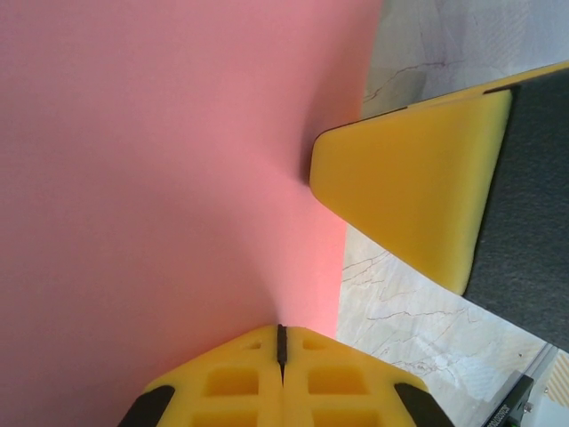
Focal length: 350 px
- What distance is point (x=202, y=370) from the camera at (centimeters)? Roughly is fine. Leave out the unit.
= 7
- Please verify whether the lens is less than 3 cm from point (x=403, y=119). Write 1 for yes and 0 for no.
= 0
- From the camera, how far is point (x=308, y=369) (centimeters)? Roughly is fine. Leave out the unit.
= 7
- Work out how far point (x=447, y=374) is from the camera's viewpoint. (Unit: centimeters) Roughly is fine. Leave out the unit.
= 21
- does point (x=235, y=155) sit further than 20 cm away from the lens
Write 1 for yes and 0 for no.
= 0
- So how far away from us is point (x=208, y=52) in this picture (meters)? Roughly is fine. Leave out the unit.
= 0.06
